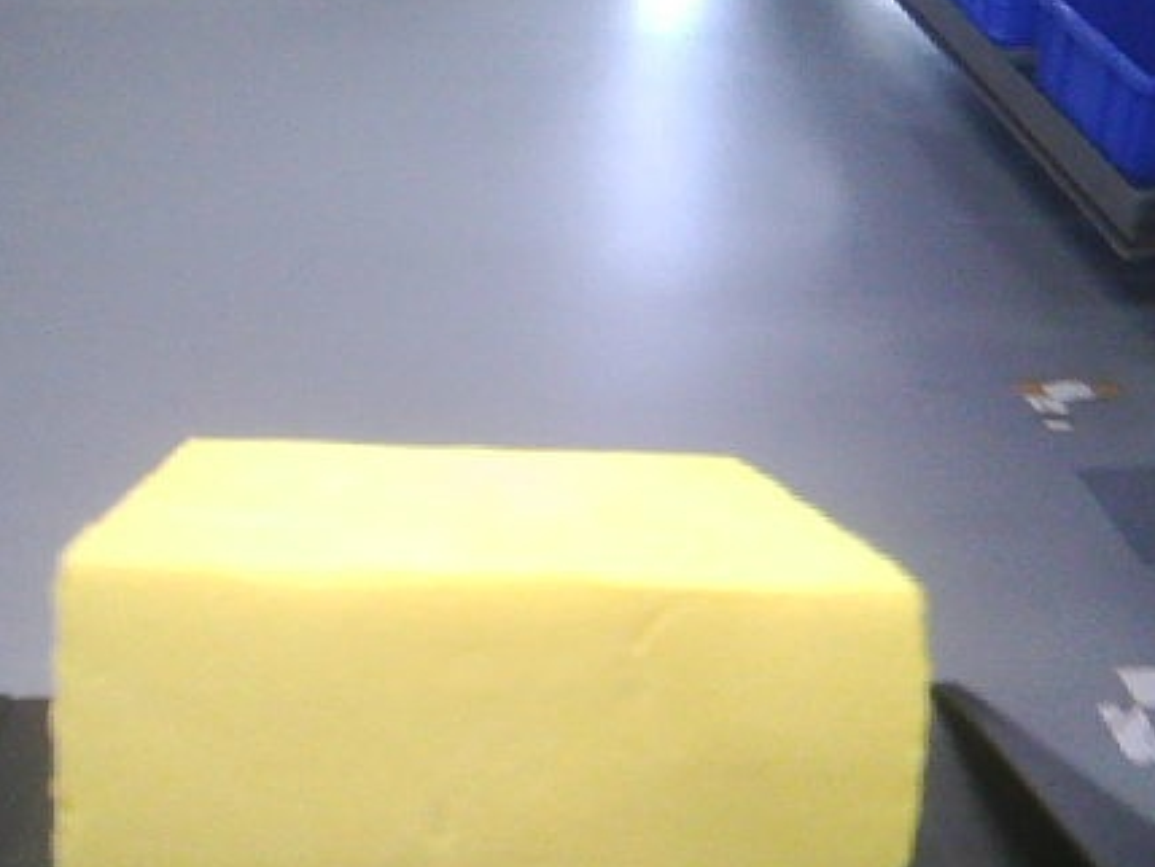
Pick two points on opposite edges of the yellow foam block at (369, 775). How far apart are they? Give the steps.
Actual size ≈ 5.5 cm
Edge pixels: (57, 775), (916, 775)
Apparent size = 916 - 57 = 859 px
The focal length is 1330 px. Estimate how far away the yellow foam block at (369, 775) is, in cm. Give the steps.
Distance from the camera = focal length × actual size / apparent size = 1330 × 5.5 / 859 = 8.5 cm
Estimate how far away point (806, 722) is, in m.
0.09
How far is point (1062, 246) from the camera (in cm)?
214.1
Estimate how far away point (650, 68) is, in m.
2.60
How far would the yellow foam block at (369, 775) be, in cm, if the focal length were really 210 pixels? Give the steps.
Distance from the camera = focal length × actual size / apparent size = 210 × 5.5 / 859 = 1.3 cm
